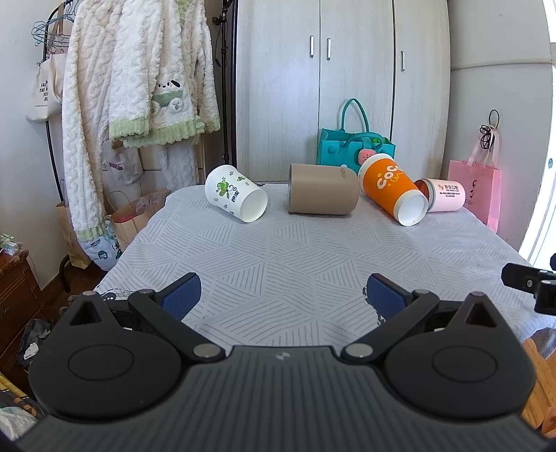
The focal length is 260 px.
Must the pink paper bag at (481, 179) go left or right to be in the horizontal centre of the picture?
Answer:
Left
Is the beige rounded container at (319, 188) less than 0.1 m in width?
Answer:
Yes
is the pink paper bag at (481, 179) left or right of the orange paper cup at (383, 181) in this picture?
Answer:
Right
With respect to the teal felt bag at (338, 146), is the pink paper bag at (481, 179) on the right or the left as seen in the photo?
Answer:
Right
